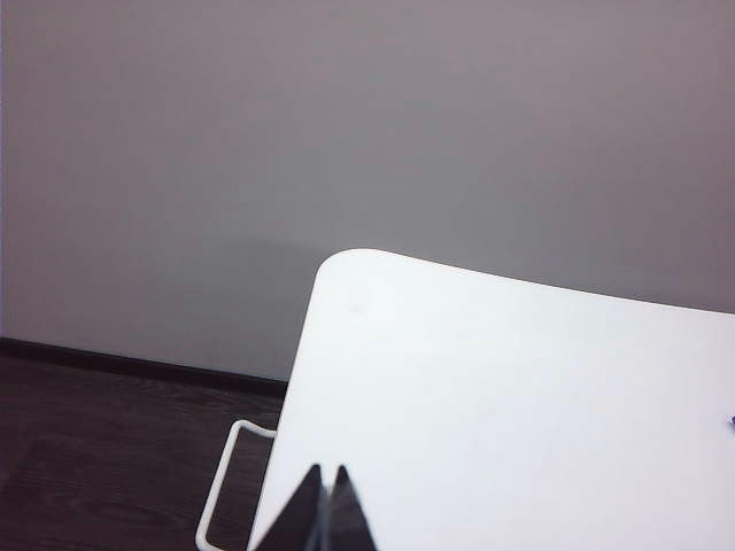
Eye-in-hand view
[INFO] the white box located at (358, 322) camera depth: No white box in this image
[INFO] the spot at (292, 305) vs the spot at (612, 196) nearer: The spot at (612, 196)
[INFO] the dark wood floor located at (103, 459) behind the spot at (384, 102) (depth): 0.313m
